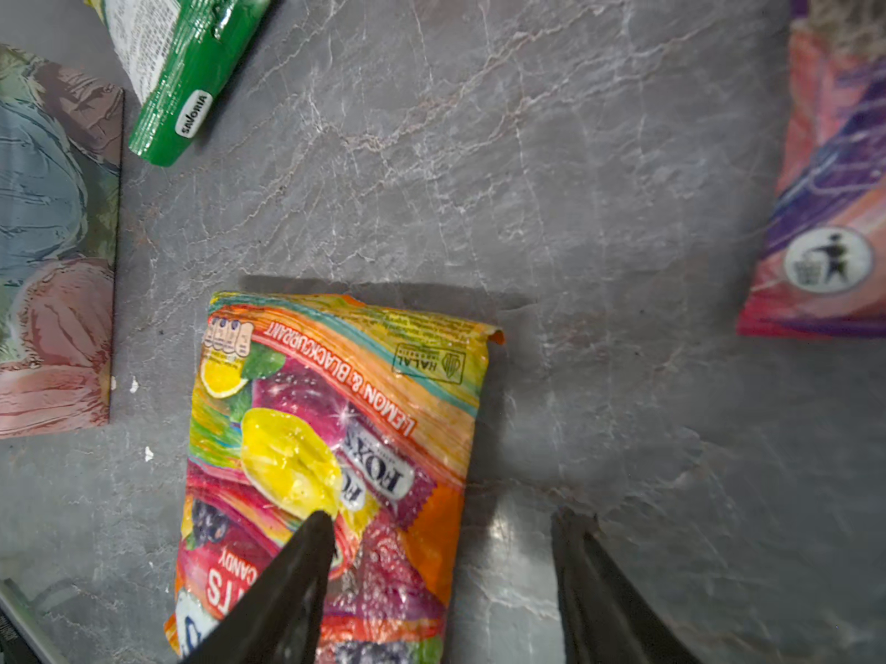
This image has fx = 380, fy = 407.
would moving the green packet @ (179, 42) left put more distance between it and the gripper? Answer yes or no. yes
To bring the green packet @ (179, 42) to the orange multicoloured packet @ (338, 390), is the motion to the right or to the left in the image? right
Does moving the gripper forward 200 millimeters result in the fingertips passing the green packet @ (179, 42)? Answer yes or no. yes
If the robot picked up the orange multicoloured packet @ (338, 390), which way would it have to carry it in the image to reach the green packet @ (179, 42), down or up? up
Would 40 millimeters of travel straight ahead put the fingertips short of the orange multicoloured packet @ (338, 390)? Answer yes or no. no
